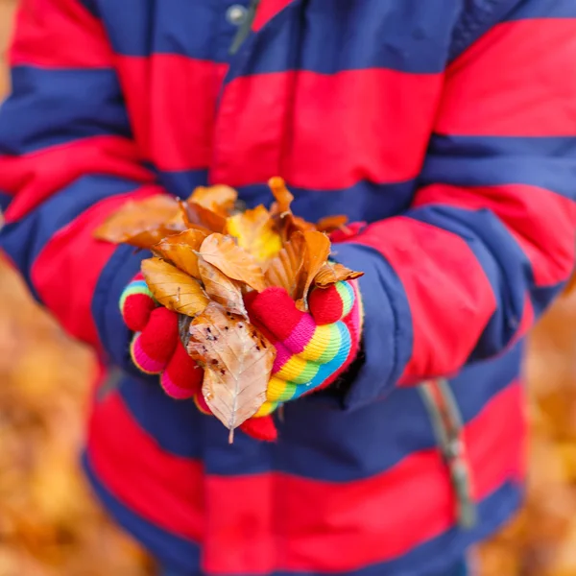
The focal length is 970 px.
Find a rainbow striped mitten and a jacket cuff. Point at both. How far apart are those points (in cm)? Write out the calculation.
Rainbow striped mitten: at (307, 338), depth ~ 54.7 cm
Jacket cuff: at (376, 327), depth ~ 60.3 cm
Gap in the image plane ~ 4.4 cm
Depth gap = 60.3 - 54.7 = 5.6 cm
Distance = sqrt(gap in the image plane**2 + depth gap**2) = sqrt(4.4**2 + 5.6**2) = 7.1 cm
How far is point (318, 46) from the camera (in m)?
0.66
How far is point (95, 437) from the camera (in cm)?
86.4
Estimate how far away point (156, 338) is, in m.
0.57
